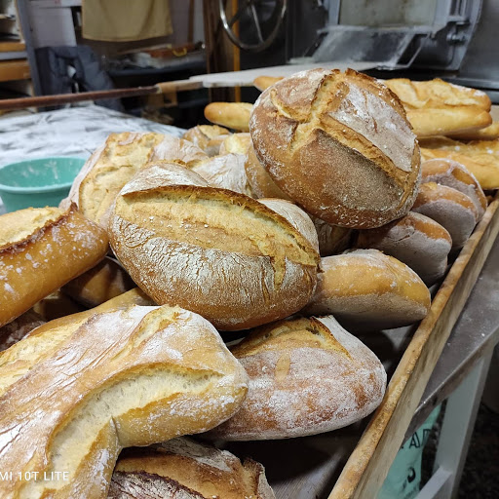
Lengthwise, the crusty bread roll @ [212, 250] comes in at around 0.230 m.
